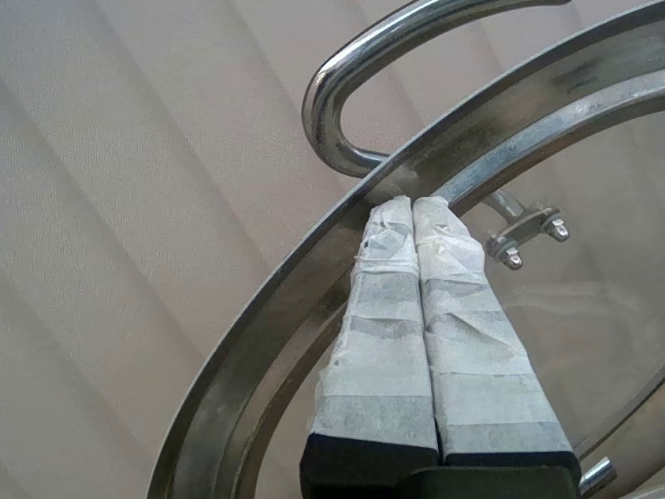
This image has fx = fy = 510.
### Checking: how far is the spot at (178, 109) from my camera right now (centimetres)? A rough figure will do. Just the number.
31

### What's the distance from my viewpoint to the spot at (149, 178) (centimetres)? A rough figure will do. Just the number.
32

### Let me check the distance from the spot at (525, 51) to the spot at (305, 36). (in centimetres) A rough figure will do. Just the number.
15

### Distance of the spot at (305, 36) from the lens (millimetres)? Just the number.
314

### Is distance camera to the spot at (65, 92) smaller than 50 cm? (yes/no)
yes

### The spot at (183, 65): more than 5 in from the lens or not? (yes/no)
yes

